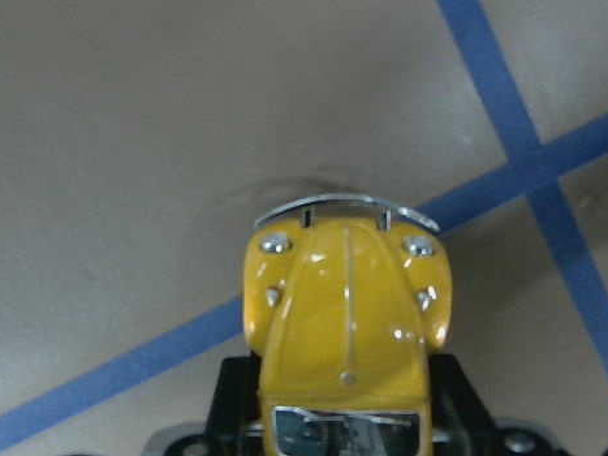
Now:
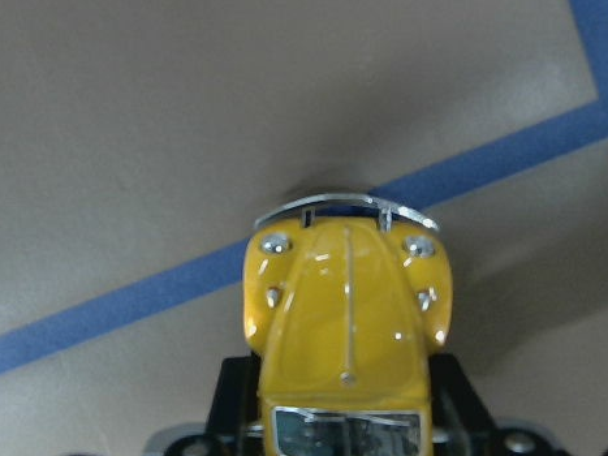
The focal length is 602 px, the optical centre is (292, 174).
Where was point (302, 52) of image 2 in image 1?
[241, 145]
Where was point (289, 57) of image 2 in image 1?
[230, 150]
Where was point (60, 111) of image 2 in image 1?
[28, 215]
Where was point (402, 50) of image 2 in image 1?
[330, 135]
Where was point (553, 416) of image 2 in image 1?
hidden
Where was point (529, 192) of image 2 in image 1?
[456, 248]
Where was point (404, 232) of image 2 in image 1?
moved
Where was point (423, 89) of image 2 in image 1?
[352, 167]
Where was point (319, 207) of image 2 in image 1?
moved
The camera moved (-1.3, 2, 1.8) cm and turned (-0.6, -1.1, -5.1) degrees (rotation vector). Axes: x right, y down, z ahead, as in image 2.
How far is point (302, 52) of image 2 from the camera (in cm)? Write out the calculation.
In image 1: (241, 145)
Lens distortion: small
Without the rotation = (241, 145) rotated by (0.6, 1.1, 5.1) degrees = (256, 135)
Shift in y = 135 - 52 = 83 px
Pixels from centre = 135 - 174 = -39 px
Depth = (focal length * move down - pixels from centre * move ahead) / shift = (602 * 2 - (-39) * 1.8) / 83 = (1204 - (-70.2)) / 83 = 1274.2 / 83 = 15.4 cm
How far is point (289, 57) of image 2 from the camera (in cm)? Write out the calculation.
In image 1: (230, 150)
Lens distortion: small
Without the rotation = (230, 150) rotated by (0.6, 1.1, 5.1) degrees = (244, 139)
Shift in y = 139 - 57 = 82 px
Pixels from centre = 139 - 174 = -35 px
Depth = (focal length * move down - pixels from centre * move ahead) / shift = (602 * 2 - (-35) * 1.8) / 82 = (1204 - (-63)) / 82 = 1267 / 82 = 15.5 cm
